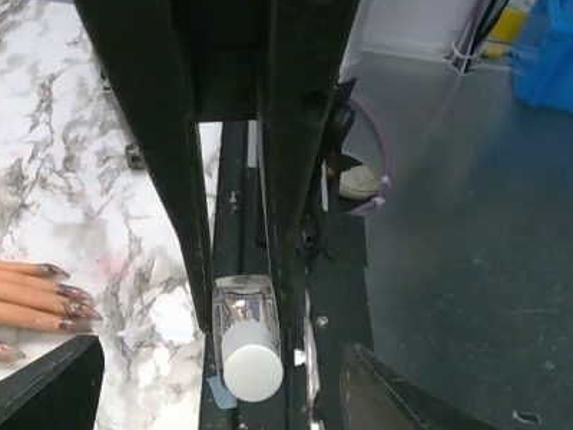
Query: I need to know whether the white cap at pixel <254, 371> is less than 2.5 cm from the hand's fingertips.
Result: Yep
